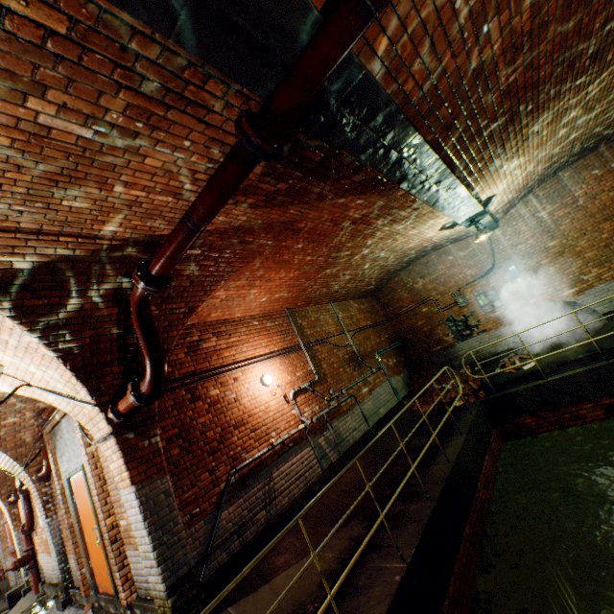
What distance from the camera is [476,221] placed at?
25.7 ft

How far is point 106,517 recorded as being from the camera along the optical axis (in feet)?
16.0

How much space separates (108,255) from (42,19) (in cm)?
241

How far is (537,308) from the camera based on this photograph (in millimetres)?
9336

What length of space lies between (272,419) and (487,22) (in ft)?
21.1

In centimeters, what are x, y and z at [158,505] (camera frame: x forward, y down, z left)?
(408, 263, 197)

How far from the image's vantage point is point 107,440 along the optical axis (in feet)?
13.7

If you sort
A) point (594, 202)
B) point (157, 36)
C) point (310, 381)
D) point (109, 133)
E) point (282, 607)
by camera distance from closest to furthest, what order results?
point (157, 36) < point (109, 133) < point (282, 607) < point (310, 381) < point (594, 202)

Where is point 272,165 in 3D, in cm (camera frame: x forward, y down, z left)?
(314, -145, 35)

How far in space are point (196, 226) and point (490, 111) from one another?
13.5 feet

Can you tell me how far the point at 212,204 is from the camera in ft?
8.56

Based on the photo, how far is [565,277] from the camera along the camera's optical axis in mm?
9039

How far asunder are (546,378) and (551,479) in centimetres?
259

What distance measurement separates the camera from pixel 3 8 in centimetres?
137

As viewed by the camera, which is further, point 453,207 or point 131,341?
point 453,207

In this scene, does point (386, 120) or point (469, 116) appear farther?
point (469, 116)

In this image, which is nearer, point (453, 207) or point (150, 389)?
point (150, 389)

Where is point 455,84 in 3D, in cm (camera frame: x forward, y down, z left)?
(320, -231, -154)

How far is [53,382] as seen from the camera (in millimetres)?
4039

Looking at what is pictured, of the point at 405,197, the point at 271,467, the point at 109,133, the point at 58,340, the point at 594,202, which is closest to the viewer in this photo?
the point at 109,133

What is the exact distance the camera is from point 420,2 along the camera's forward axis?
223 cm

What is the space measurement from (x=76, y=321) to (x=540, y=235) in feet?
38.0

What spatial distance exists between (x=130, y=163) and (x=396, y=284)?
10780mm
